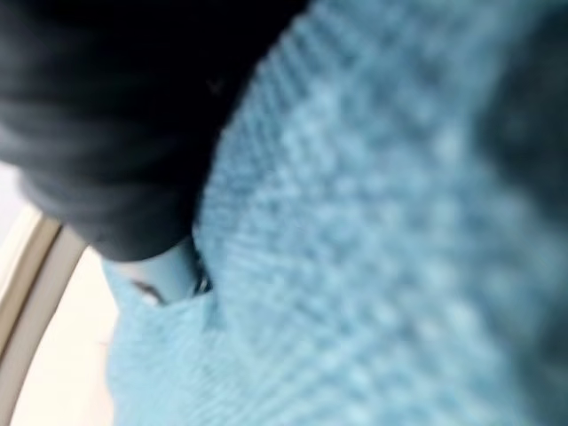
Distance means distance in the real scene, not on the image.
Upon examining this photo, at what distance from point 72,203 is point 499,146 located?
0.268 ft

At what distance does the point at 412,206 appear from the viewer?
1.64 inches

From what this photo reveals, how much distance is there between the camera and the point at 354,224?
4.8cm

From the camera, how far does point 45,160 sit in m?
0.063

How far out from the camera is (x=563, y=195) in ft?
0.107

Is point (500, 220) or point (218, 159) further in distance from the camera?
point (218, 159)

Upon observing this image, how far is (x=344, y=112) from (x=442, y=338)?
38mm

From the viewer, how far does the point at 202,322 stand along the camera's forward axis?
0.284 ft

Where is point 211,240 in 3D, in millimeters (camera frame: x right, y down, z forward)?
(-16, 4, 76)

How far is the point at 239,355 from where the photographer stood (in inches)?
2.72

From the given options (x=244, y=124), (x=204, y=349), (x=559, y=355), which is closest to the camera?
(x=559, y=355)

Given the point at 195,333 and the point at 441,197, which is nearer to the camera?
the point at 441,197

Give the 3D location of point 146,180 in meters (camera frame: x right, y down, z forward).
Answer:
(-0.029, -0.011, 0.065)

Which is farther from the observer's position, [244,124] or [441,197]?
[244,124]

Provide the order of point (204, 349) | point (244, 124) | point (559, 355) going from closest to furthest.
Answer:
point (559, 355)
point (244, 124)
point (204, 349)

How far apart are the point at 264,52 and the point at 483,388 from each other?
0.069 metres

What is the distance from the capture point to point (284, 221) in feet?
0.201

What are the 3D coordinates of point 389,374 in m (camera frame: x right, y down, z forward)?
(0.019, 0.024, 0.045)

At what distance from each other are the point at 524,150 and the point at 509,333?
23mm

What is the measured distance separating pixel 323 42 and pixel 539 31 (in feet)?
0.101

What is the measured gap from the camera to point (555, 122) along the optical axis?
34 millimetres

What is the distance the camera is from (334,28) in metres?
0.050
